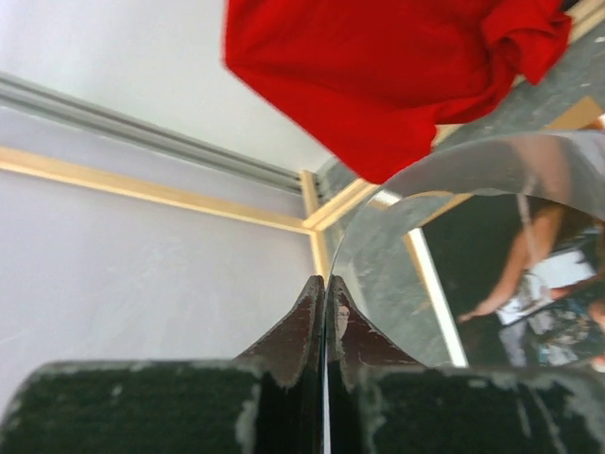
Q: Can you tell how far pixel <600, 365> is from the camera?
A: 39.8 centimeters.
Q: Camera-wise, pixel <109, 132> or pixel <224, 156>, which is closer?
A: Pixel <109, 132>.
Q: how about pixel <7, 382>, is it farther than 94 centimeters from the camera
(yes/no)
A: No.
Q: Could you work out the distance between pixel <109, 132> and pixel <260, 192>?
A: 27.0 centimeters.
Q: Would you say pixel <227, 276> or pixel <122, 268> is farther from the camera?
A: Pixel <227, 276>.
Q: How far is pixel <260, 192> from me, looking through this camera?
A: 78.3 centimeters.
